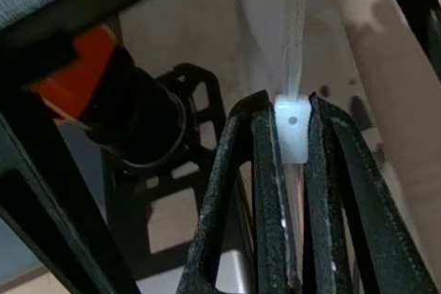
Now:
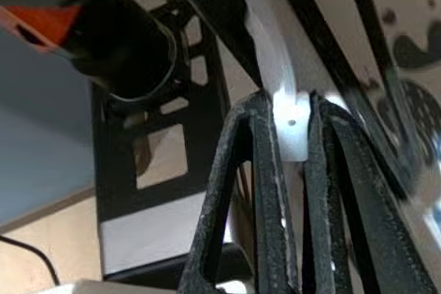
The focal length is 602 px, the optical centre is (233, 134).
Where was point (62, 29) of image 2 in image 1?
[81, 105]
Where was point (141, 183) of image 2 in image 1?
[154, 248]
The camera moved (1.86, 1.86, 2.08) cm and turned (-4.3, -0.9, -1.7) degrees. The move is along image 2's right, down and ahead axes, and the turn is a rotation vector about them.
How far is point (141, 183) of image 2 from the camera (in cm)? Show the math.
In image 1: (154, 248)
Lens distortion: small
Without the rotation = (154, 248) rotated by (4.3, 0.9, 1.7) degrees = (162, 199)
Parallax in x = 162 - 141 = 21 px
Pixels from centre = 162 - 233 = -71 px
Depth = (focal length * move right - pixels from centre * move ahead) / parallax = (602 * 1.86 - (-71) * 2.08) / 21 = (1119.72 - (-147.68)) / 21 = 1267.4 / 21 = 60.4 cm
